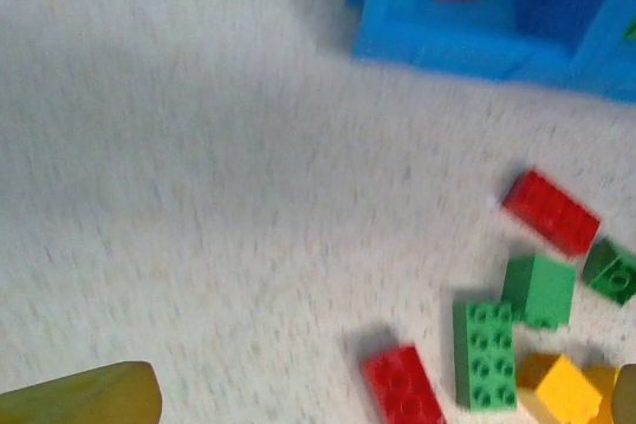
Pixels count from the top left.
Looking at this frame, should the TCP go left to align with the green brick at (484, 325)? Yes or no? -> No
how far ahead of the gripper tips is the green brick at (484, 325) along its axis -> The fingertips would come level with the green brick at (484, 325) after a forward move of 6.1 inches.
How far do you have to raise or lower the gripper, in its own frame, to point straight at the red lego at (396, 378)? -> The gripper's vertical error to the red lego at (396, 378), expressed in its own frame, is 4.9 inches down.
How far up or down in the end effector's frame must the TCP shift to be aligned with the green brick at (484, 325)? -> The up/down offset of the green brick at (484, 325) from the tool axis, in the gripper frame, is 4.5 inches down.
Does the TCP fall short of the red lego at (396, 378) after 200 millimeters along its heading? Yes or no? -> No
